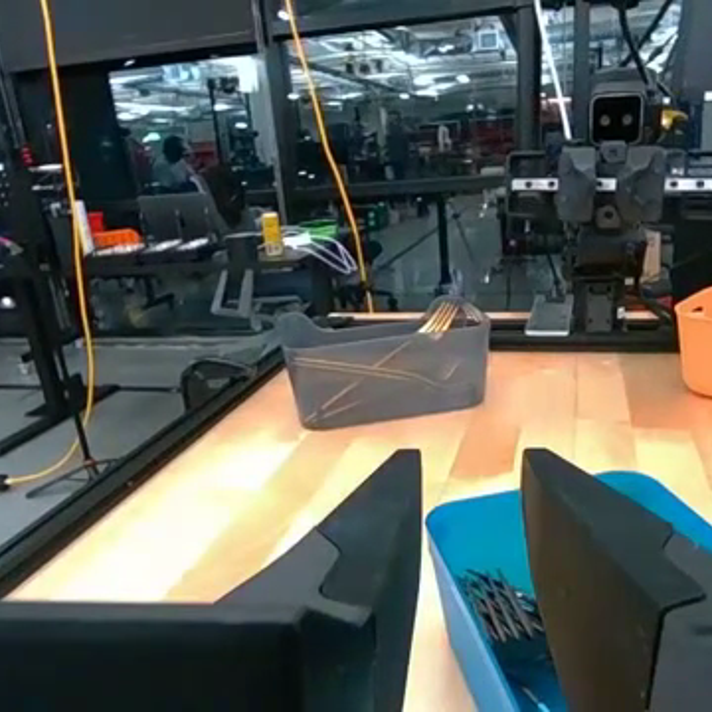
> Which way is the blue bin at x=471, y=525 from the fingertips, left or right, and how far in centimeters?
Right: 2.1 cm
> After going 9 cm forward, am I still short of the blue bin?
Yep
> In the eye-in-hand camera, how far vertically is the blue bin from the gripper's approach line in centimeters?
Down: 13.6 cm
